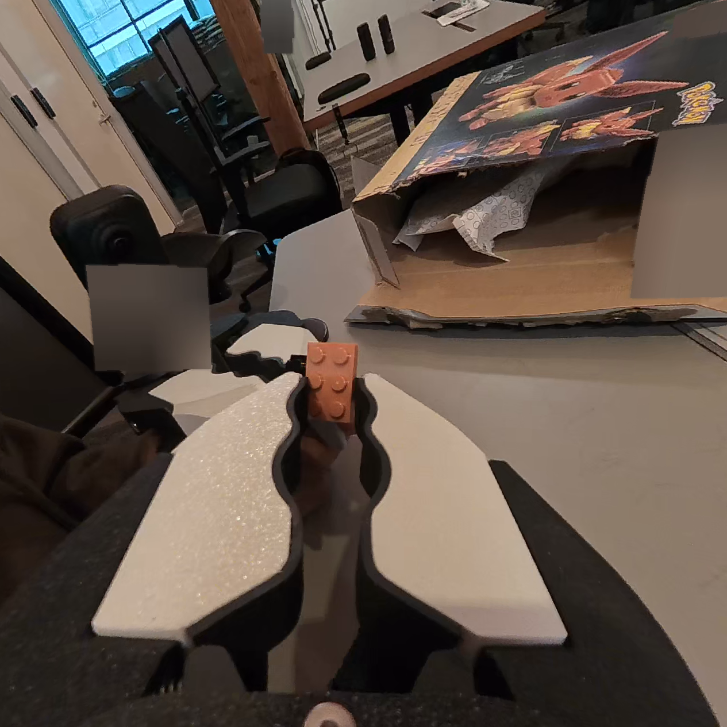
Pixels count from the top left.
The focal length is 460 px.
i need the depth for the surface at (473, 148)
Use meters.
0.400 m
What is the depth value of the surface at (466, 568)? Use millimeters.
71 mm
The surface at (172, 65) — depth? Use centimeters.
219.2 cm
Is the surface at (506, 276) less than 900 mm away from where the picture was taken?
yes
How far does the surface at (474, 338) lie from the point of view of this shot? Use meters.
0.348 m
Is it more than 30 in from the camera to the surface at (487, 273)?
no
